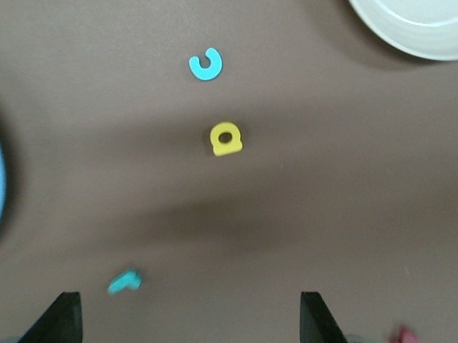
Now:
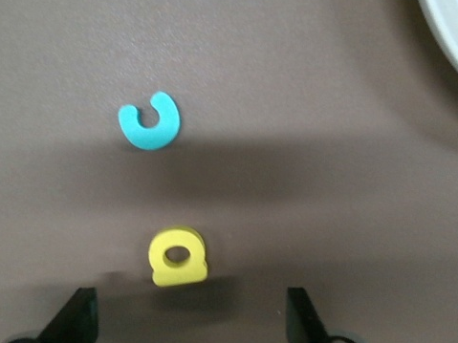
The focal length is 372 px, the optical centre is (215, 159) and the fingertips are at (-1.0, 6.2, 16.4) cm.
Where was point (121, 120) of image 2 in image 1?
[191, 65]
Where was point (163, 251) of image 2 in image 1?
[218, 136]
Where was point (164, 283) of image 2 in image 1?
[219, 153]
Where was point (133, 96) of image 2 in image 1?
[194, 51]
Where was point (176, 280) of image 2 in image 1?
[226, 151]
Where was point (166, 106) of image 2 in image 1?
[214, 55]
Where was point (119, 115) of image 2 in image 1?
[189, 62]
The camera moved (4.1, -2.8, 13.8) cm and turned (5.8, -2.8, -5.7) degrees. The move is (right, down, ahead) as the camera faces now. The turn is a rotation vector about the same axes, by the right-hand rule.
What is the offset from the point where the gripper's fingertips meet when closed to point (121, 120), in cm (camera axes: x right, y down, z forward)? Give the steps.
In image 1: (191, 65)
Lens distortion: small
Without the rotation = (191, 65) rotated by (-5.8, 2.8, 5.7) degrees = (217, 103)
Parallax in x = 217 - 121 = 96 px
Pixels from centre = 217 - 215 = 2 px
Depth = (focal length · move right - pixels from centre · move ahead) / parallax = (372 · 4.1 - 2 · 13.8) / 96 = (1525.2 - 27.6) / 96 = 1497.6 / 96 = 15.6 cm
Right of the camera = (x - centre x) · depth / focal length = (121 - 215) · 15.6 / 372 = -3.9 cm
Down from the camera = (y - centre y) · depth / focal length = (120 - 159) · 15.6 / 372 = -1.6 cm
Offset = (right, down, depth) - fingertips = (-3.9, -1.6, 15.6) - (-1.0, 6.2, 16.4) = (-2.9, -7.8, -0.8) cm
If I closed now, would that point be between the fingertips? no
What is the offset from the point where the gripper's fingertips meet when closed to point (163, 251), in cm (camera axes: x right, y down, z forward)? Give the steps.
In image 1: (218, 136)
Lens distortion: small
Without the rotation = (218, 136) rotated by (-5.8, 2.8, 5.7) degrees = (237, 175)
Parallax in y = 175 - 251 = -76 px
Pixels from centre = 175 - 159 = 16 px
Depth = (focal length · move down - pixels from centre · move ahead) / parallax = (372 · (-2.8) - 16 · 13.8) / (-76) = (-1041.6 - 220.8) / (-76) = -1262.4 / (-76) = 16.6 cm
Right of the camera = (x - centre x) · depth / focal length = (163 - 215) · 16.6 / 372 = -2.3 cm
Down from the camera = (y - centre y) · depth / focal length = (251 - 159) · 16.6 / 372 = 4.1 cm
Offset = (right, down, depth) - fingertips = (-2.3, 4.1, 16.6) - (-1.0, 6.2, 16.4) = (-1.3, -2.1, 0.2) cm
If I closed now, would that point be between the fingertips? no
